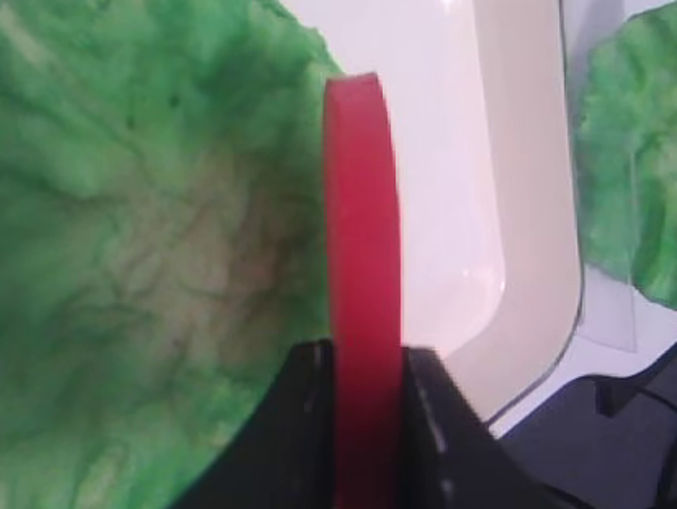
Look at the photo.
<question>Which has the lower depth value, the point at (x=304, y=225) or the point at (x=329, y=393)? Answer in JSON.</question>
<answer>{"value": "point at (x=329, y=393)"}</answer>
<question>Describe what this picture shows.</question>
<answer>A wrist-camera view of a red strip at the dark gripper, with a crinkled green leaf and a pale, round-cornered item behind it and more green at the right edge.</answer>
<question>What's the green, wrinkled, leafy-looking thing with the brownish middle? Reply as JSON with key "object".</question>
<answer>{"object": "lettuce leaf, possibly artificial"}</answer>
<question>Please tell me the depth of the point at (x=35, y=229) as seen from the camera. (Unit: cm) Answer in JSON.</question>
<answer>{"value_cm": 14.6}</answer>
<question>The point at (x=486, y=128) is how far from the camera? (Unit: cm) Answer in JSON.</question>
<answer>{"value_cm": 25.1}</answer>
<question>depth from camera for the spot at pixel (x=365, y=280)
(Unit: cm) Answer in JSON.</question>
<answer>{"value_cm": 9.6}</answer>
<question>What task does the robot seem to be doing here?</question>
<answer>Handling food-like items, maybe food assembly</answer>
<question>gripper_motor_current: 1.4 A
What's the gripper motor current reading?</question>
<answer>The gripper motor current is 1.4 A.</answer>
